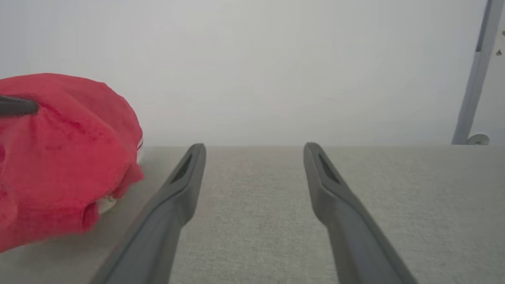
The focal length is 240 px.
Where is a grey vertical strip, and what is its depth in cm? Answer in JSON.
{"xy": [492, 4], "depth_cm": 40.5}
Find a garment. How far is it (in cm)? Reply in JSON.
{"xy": [61, 163], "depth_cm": 19.4}
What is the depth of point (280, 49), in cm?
45.6
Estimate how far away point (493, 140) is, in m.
0.504
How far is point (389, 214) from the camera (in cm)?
23.2
